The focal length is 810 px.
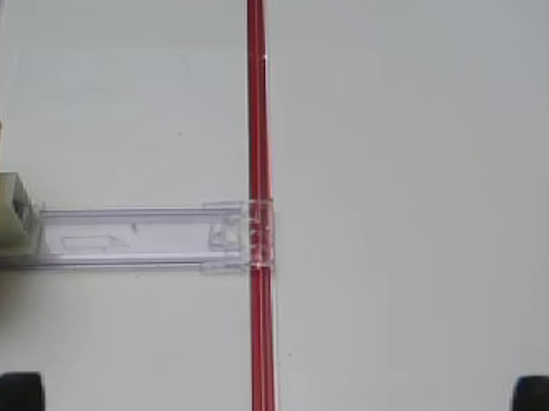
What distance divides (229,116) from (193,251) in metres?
0.091

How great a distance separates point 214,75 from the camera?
0.473 m

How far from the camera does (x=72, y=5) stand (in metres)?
0.505

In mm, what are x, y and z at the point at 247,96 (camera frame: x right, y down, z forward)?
(-15, -62, 462)

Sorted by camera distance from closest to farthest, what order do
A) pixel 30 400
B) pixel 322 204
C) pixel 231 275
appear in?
pixel 30 400 → pixel 231 275 → pixel 322 204

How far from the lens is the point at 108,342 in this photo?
37.1cm

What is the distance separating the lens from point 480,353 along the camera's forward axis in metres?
0.370

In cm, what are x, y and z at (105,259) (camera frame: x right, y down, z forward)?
(-8.3, 2.6, 39.7)

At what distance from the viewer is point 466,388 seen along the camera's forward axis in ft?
1.180

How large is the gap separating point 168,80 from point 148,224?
0.333ft

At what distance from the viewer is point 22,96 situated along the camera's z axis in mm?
460

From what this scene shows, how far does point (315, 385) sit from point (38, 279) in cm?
14.2

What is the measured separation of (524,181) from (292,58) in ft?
0.498

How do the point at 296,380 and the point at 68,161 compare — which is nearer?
the point at 296,380

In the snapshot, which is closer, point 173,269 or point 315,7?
point 173,269

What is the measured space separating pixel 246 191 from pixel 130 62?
118 mm

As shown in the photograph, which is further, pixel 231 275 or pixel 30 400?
pixel 231 275

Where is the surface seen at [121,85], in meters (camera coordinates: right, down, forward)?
(-0.088, -0.069, 0.466)

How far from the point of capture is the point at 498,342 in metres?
0.374

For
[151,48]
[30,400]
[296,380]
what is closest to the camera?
[30,400]

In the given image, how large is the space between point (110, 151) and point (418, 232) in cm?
17.0

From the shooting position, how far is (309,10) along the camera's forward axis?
507mm

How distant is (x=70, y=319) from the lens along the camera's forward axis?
1.239ft
